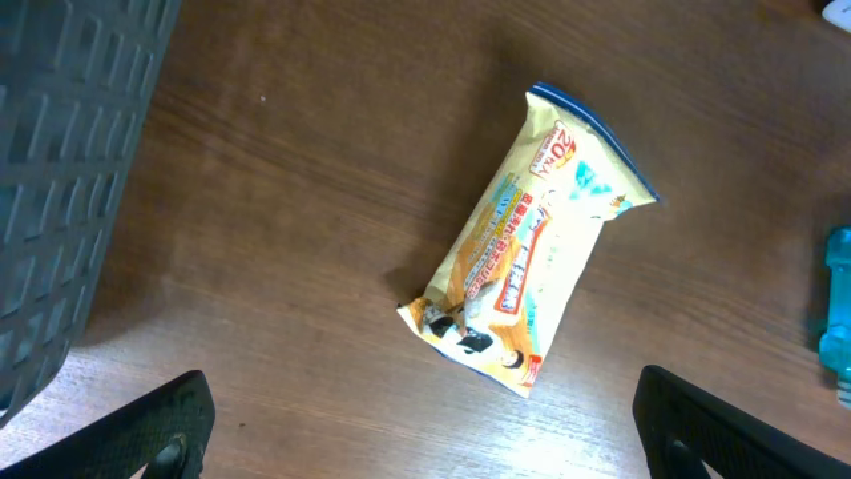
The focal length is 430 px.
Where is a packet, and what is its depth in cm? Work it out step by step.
Location: (486, 313)
Edges: (463, 362), (604, 125)
Size in the image = √((604 − 463)² + (362 − 125)²) = 276 px
Actual size ≈ 19.7 cm
Depth = focal length × actual size / size in the image = 430 × 19.7 / 276 = 30.7 cm
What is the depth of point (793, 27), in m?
0.361
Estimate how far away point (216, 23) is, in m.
0.291
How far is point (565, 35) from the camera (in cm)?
33.1
